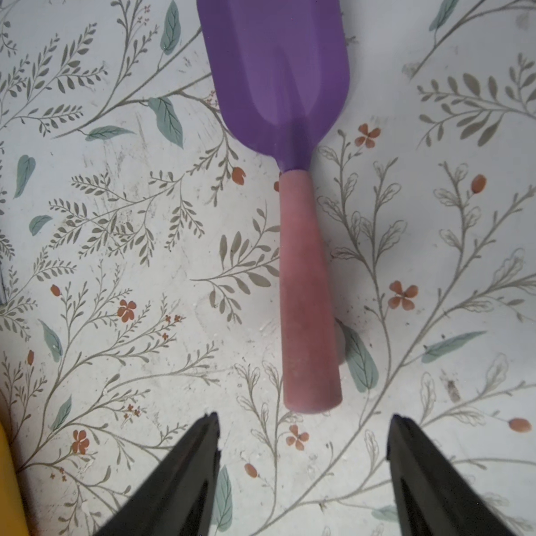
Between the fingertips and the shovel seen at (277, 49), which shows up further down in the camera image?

the fingertips

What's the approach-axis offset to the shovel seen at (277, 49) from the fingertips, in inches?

4.7 in

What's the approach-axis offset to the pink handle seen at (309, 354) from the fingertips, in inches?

1.3 in

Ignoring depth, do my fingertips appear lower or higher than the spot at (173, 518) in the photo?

higher

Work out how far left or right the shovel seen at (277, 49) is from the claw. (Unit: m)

0.017 m left

